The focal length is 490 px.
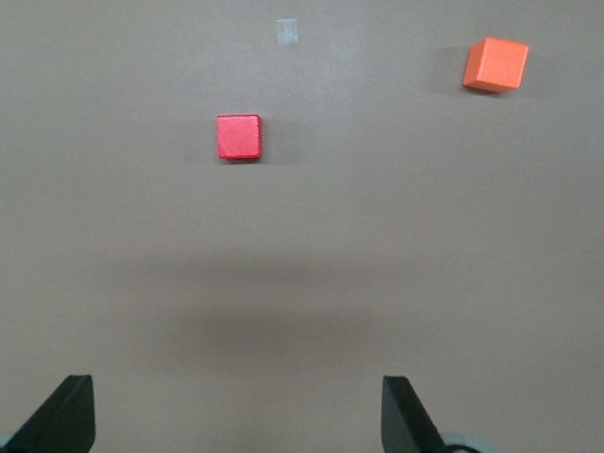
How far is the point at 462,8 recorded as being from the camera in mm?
586

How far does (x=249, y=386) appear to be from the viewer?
65.7cm

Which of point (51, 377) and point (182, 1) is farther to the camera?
point (51, 377)

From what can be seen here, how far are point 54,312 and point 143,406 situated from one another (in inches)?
6.84

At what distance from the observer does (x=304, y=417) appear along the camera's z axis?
0.665m

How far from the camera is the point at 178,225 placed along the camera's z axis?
619 mm

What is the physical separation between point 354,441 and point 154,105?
0.513 meters

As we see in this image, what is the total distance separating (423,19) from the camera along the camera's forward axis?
58.7cm

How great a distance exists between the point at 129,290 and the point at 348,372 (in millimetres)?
307

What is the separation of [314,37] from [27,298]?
50.3 cm

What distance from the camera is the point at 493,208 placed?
62.7cm

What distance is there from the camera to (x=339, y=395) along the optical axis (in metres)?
0.662

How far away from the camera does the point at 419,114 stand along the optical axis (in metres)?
0.606

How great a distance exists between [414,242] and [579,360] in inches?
10.51

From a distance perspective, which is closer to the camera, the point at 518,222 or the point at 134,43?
the point at 134,43

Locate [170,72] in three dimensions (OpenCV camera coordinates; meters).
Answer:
(-0.163, -0.191, 0.588)

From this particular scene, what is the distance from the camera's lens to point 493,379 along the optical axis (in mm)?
664

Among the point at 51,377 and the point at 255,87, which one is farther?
the point at 51,377

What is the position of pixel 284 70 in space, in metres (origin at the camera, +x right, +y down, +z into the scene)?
(-0.022, -0.193, 0.592)

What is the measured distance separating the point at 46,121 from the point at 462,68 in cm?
52.3

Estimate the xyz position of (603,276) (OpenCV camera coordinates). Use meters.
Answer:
(0.381, 0.063, 0.645)
